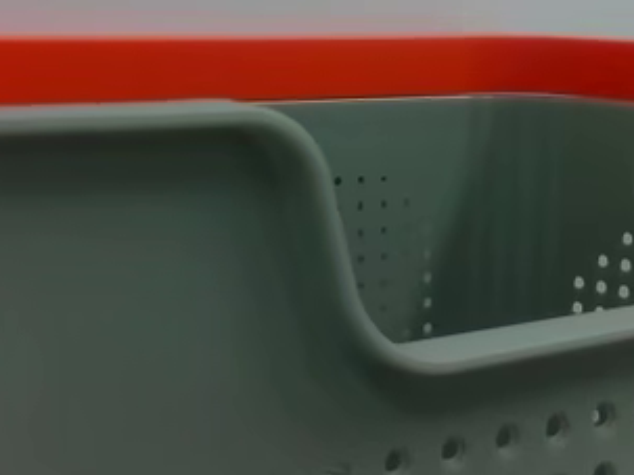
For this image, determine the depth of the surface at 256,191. ~16.5 centimeters
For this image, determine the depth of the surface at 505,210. ~50.7 centimeters
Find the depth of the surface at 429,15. ~51.5 centimeters
